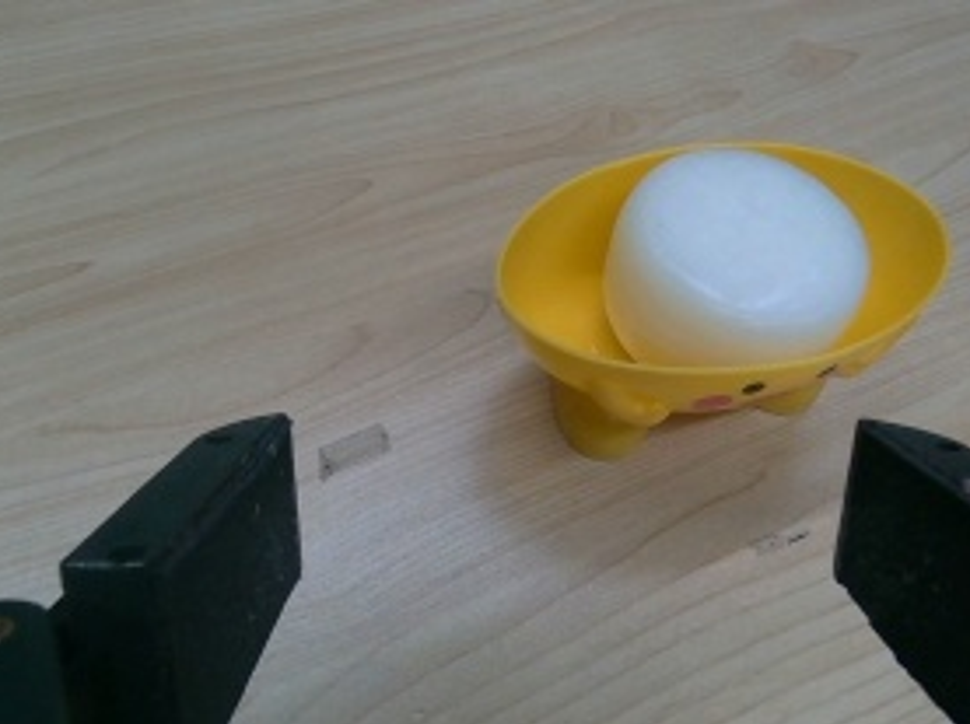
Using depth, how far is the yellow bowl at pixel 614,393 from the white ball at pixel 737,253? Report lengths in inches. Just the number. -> 1.8
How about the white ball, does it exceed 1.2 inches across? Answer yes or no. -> Yes.
